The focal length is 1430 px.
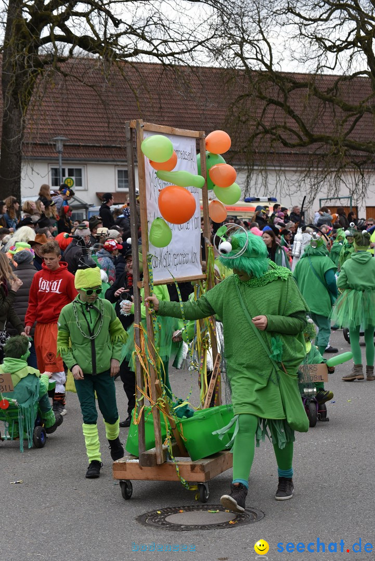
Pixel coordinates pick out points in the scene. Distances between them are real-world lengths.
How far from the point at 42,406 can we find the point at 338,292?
5680 mm

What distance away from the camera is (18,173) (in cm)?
3204

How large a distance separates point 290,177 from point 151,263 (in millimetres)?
57390

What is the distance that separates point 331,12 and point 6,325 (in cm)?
2190

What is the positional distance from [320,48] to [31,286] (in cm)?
2260

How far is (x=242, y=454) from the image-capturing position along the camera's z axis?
30.2 ft

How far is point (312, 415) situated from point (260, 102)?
2824 cm

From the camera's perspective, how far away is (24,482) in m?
11.2

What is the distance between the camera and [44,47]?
30086 millimetres

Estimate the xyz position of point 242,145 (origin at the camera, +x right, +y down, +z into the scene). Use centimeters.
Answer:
(150, -370, 3930)

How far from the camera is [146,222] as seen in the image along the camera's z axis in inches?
383

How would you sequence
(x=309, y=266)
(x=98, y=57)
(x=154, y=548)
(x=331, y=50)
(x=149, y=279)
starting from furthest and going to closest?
(x=331, y=50)
(x=98, y=57)
(x=309, y=266)
(x=149, y=279)
(x=154, y=548)

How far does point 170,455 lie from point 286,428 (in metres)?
0.88

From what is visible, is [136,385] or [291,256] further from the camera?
[291,256]

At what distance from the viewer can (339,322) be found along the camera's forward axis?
18.2 m

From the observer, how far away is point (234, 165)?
41497mm

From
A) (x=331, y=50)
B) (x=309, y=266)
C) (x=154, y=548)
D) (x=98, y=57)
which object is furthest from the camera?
(x=331, y=50)

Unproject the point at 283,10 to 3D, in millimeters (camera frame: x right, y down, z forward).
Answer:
(2395, -6724, 35670)

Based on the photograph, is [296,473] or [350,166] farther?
[350,166]

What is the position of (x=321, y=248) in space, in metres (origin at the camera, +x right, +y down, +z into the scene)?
(1.66, -0.40, 17.70)

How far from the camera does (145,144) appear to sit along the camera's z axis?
30.7 feet

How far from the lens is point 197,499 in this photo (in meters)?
9.85
